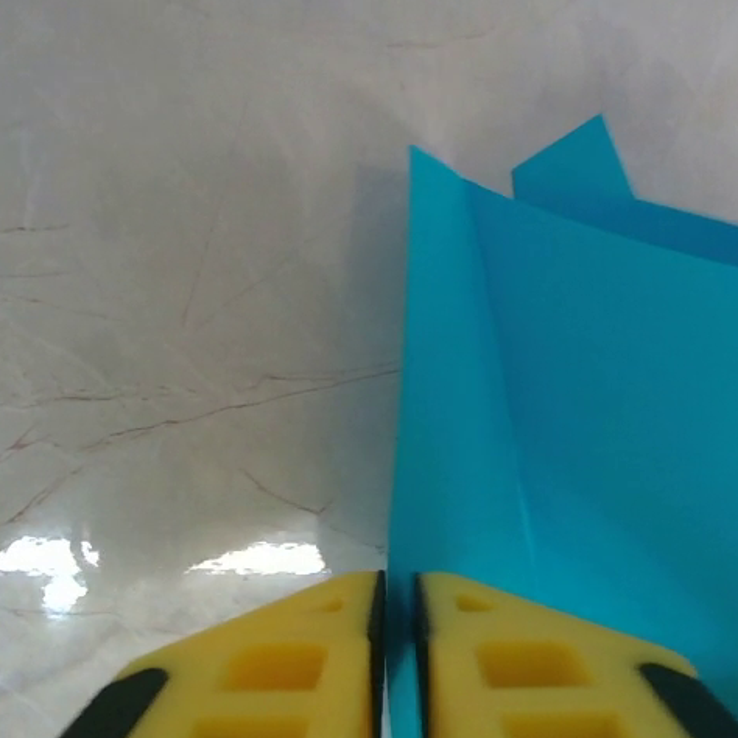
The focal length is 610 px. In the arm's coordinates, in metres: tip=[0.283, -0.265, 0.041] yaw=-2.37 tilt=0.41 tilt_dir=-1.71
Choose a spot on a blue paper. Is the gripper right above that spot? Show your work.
Blue paper: pixel (650, 404)
Going straight down, the gripper lands at: (358, 535)
Gap right in the picture ≈ 0.051 m
Gap up in the picture ≈ 0.025 m
Picture right, in the arm's axes = (cos(yaw), sin(yaw)) = (cos(-2.37), sin(-2.37)) = (-0.717, -0.697)
Picture up, in the arm's axes = (-sin(yaw), cos(yaw)) = (0.697, -0.717)
Move = gap right × picture right + gap up × picture up = 0.051 × (-0.717, -0.697) + 0.025 × (0.697, -0.717) = (-0.019, -0.053) m
Target = tip + move = (0.283, -0.265) + (-0.019, -0.053) = (0.264, -0.318) m
Length of the move = √((-0.019)² + (-0.053)²) = 0.056 m
Lined up (within 0.02 m)? 0.056 ≥ 0.02, so no
